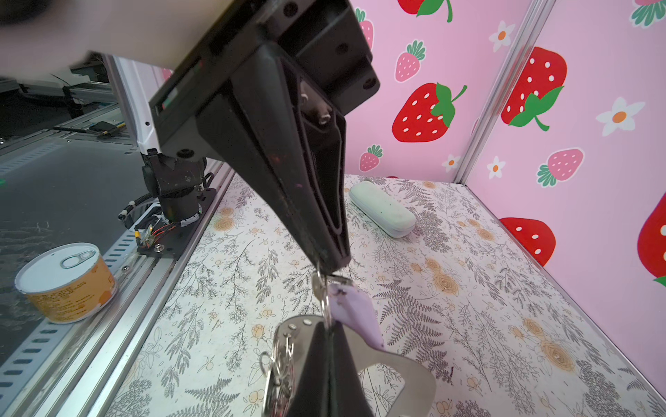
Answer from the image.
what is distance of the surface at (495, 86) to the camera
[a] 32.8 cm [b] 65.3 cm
[b]
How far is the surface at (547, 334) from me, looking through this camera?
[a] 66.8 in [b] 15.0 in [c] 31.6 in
[b]
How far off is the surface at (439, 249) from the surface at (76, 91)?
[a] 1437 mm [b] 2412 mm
[a]
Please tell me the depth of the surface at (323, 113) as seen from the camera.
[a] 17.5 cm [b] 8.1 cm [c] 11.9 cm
[c]
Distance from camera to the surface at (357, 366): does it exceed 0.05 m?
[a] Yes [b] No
[a]
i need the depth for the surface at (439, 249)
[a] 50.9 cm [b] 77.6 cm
[a]
